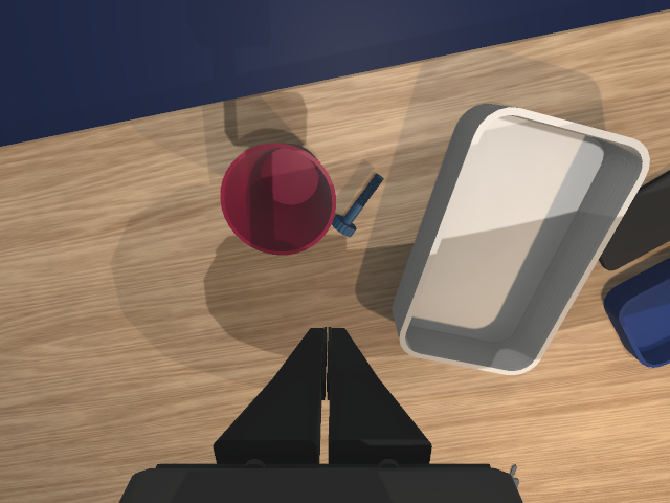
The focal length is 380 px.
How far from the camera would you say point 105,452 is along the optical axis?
0.51 meters

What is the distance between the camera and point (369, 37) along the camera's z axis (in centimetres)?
98.9

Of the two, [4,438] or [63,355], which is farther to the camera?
[4,438]

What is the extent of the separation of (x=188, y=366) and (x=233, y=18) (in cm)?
89.9

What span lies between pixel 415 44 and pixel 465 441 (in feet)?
3.06

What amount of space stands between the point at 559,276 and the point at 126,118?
1.13 meters

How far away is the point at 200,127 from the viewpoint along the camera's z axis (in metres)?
0.34

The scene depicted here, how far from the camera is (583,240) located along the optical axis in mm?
354

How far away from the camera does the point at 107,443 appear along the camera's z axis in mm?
502

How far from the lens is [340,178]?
1.180ft

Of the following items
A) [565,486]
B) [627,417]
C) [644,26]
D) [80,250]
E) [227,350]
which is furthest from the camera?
[565,486]

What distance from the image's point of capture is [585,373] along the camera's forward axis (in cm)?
45.8

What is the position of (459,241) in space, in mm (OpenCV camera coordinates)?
(125, -10, 383)

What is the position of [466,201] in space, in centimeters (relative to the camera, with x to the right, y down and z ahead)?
(12.6, -4.8, 36.6)

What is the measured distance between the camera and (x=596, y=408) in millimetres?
481

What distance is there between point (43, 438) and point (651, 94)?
0.78m

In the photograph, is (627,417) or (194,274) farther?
(627,417)
